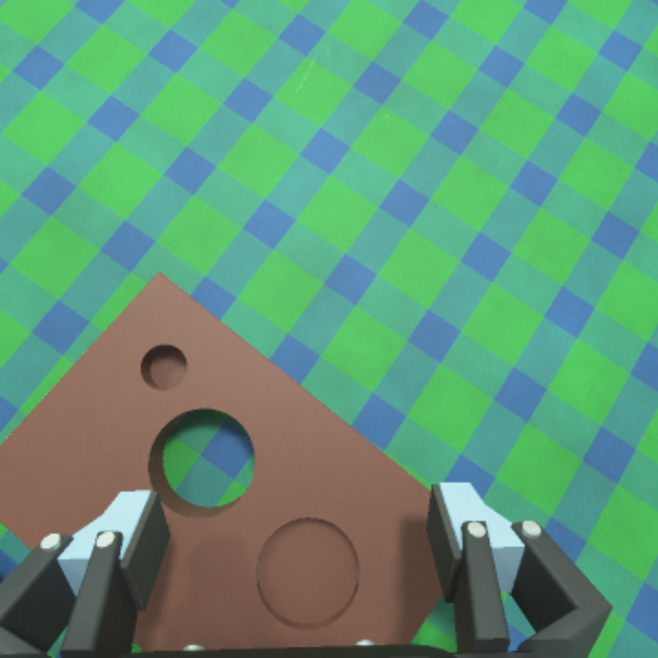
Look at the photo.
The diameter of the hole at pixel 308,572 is 40 millimeters.
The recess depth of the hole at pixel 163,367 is 11 millimeters.
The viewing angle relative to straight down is 10°.
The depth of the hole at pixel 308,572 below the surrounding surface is 5 millimeters.
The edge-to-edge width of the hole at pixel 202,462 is 42 millimeters.
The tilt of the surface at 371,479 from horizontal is 0°.
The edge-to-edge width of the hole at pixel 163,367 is 19 millimeters.
